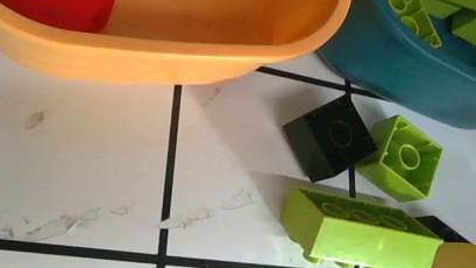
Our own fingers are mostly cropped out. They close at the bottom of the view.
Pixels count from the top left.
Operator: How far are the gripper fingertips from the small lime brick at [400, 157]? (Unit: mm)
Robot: around 170 millimeters
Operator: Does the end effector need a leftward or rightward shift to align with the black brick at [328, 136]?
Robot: right
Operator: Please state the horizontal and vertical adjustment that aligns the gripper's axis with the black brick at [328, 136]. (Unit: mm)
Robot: 62 millimeters right; 41 millimeters down
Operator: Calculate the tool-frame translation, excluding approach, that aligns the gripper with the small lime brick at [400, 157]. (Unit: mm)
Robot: 101 millimeters right; 57 millimeters down
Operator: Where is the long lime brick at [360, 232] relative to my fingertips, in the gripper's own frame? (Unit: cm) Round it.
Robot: 7 centimeters right; 6 centimeters down; 8 centimeters forward
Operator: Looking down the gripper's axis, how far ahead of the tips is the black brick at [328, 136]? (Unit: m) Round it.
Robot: around 0.12 meters
